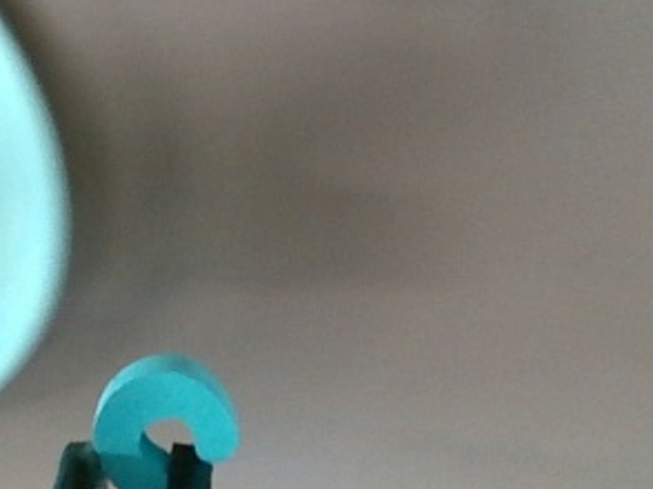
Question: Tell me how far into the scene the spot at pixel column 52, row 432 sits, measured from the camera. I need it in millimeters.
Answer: 298

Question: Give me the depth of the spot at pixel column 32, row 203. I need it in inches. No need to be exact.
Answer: 9

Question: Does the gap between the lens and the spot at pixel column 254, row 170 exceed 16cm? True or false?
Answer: True

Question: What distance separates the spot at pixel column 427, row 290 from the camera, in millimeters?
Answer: 264

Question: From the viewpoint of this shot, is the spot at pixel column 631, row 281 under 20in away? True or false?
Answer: True

